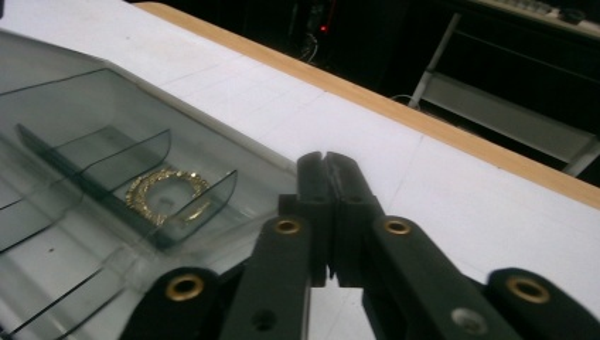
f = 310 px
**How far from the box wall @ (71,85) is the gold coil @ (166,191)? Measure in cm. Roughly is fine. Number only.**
9

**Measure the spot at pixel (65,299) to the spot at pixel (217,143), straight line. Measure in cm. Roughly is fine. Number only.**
11

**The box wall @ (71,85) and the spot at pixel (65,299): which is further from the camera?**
box wall @ (71,85)

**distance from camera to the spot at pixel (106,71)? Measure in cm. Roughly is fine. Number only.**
21

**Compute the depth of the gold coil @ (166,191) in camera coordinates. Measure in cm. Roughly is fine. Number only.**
20

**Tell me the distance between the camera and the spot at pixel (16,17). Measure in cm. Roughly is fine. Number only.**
34

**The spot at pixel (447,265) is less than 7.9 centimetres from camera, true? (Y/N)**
Y

